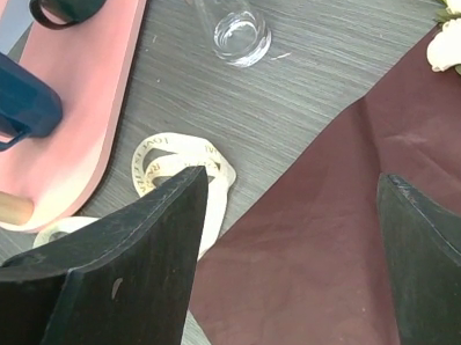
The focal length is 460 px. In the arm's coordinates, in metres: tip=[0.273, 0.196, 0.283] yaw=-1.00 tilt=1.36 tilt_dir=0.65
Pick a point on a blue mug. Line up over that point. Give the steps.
Blue mug: at (14, 105)
Spot straight below the gripper: (398, 289)
Error right in the image ≈ -0.372 m
Error up in the image ≈ 0.183 m
Image right, in the arm's axes = (cos(yaw), sin(yaw)) = (cos(-1.00), sin(-1.00)) = (0.540, -0.841)
Image up, in the arm's axes = (-sin(yaw), cos(yaw)) = (0.841, 0.540)
Move = error right · image right + error up · image up = -0.372 · (0.540, -0.841) + 0.183 · (0.841, 0.540) = (-0.047, 0.412) m
New position = tip + move = (0.273, 0.196) + (-0.047, 0.412) = (0.226, 0.608) m
Distance to move = √((-0.047)² + 0.412²) = 0.415 m
Lined up before the move (within 0.02 m)? 0.415 ≥ 0.02, so no
